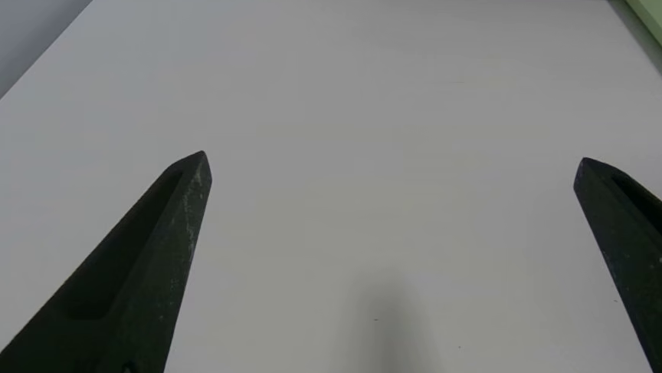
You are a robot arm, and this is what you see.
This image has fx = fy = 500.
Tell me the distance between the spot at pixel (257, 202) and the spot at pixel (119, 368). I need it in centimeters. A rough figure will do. 17
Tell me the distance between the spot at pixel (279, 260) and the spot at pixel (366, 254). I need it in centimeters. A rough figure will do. 4
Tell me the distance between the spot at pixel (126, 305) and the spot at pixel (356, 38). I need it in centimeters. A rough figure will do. 30
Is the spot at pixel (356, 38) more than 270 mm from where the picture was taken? Yep.
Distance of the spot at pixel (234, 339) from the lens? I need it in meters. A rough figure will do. 0.19
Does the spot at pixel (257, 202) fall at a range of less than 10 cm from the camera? Nope.
